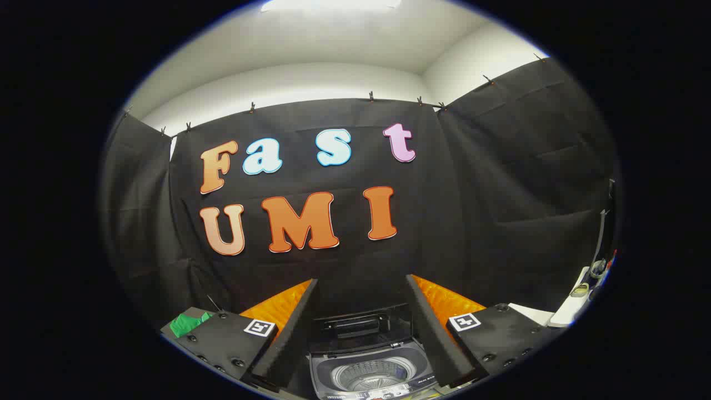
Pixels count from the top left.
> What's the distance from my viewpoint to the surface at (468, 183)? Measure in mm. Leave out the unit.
1023
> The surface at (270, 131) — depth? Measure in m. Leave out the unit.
0.968
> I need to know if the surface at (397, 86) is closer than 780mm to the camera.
No.
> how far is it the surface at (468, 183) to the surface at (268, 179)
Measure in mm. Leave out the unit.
1234
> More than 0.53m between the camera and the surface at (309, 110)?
Yes.
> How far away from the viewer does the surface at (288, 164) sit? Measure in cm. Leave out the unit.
96.9
